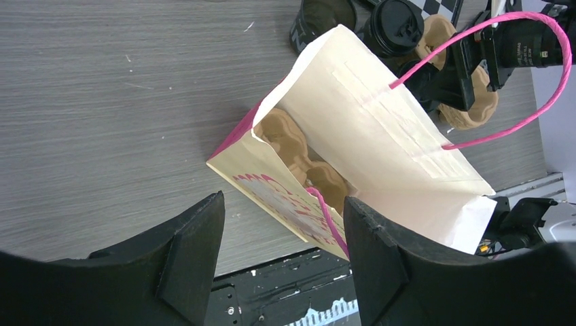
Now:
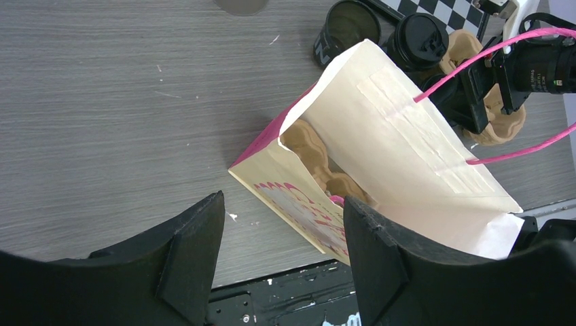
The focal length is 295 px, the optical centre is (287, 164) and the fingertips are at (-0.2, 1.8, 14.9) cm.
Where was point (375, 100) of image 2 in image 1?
[352, 88]
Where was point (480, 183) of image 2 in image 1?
[455, 167]
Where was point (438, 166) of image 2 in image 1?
[415, 152]
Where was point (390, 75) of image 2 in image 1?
[365, 61]
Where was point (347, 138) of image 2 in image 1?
[325, 127]
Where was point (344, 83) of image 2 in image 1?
[320, 70]
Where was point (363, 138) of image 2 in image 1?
[341, 126]
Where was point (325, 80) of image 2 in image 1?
[300, 67]
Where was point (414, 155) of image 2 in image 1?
[392, 142]
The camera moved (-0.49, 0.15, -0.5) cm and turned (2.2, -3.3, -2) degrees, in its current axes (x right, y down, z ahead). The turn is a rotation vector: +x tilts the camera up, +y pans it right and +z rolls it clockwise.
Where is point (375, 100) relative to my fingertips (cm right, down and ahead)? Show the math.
In image 1: (352, 88)
Lens distortion: small
Without the rotation = (352, 88) rotated by (-2.2, 3.3, 2) degrees = (372, 102)
Disparity in x = 372 - 375 = -3 px, too small to triangulate
Depth: about 26.9 cm
Right of the camera = (x - centre x) * depth / focal length = (375 - 287) * 26.9 / 295 = 8.0 cm
Down from the camera = (y - centre y) * depth / focal length = (100 - 164) * 26.9 / 295 = -5.8 cm
From the fingertips = (right, down, depth) - fingertips = (8.0, -5.8, 26.9) - (-0.2, 1.8, 14.9) = (8.2, -7.6, 12.0) cm
Would closing now pinch that exact spot? no
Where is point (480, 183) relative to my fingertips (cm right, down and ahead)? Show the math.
In image 1: (455, 167)
Lens distortion: small
Without the rotation = (455, 167) rotated by (-2.2, 3.3, 2) degrees = (478, 185)
Disparity in x = 478 - 480 = -2 px, too small to triangulate
Depth: about 26.0 cm
Right of the camera: about 17.2 cm
Down from the camera: about 1.6 cm
From the fingertips = (right, down, depth) - fingertips = (17.2, 1.6, 26.0) - (-0.2, 1.8, 14.9) = (17.4, -0.2, 11.1) cm
Would closing now pinch that exact spot? no
